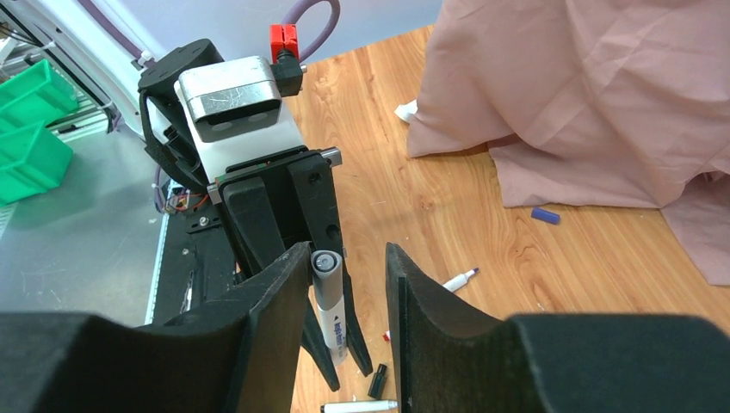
Question: How much more depth does the purple cap at pixel 545,216 have than the grey cap at pixel 327,274? A rough figure will do.
Answer: around 30 cm

Question: what's the real distance the purple-tipped pen at pixel 458,279 to the purple cap at pixel 545,216
A rough figure will do.
Answer: around 13 cm

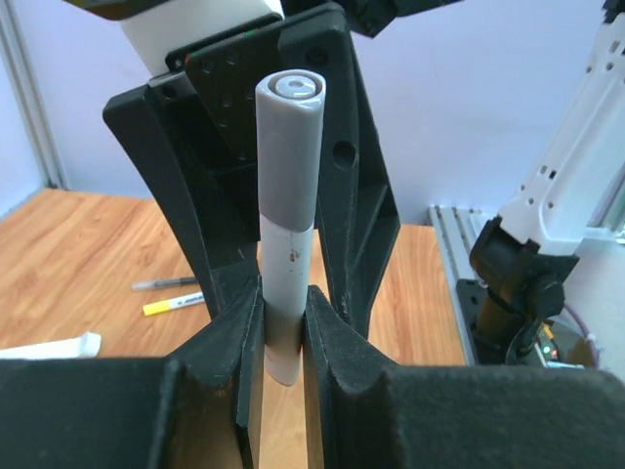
Question: How much more depth does the white pen at pixel 288,278 have than the grey cap at pixel 291,147? A rough figure will do.
Answer: around 3 cm

Question: what's the real distance the white pen at pixel 288,278 to point 483,182
A rough figure will do.
Answer: around 71 cm

